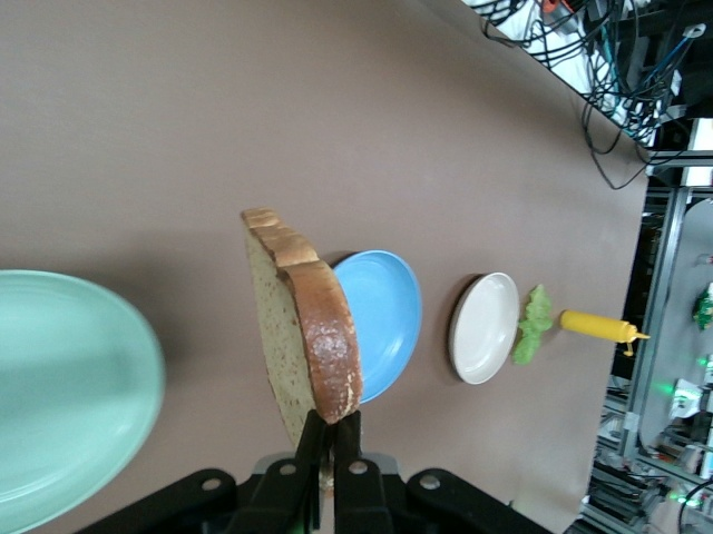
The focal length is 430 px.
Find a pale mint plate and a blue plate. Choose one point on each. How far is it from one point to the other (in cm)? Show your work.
Pale mint plate: at (80, 355), depth ~ 34.6 cm
Blue plate: at (380, 284), depth ~ 57.2 cm
Gap across the image ~ 25.8 cm
Depth gap = 57.2 - 34.6 = 22.6 cm
Straight-line distance = sqrt(gap across the image**2 + depth gap**2) = sqrt(25.8**2 + 22.6**2) = 34.3 cm
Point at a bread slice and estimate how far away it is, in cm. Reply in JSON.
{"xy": [310, 349], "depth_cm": 13.7}
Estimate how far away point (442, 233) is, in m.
0.656
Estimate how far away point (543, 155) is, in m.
0.836
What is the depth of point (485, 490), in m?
0.916
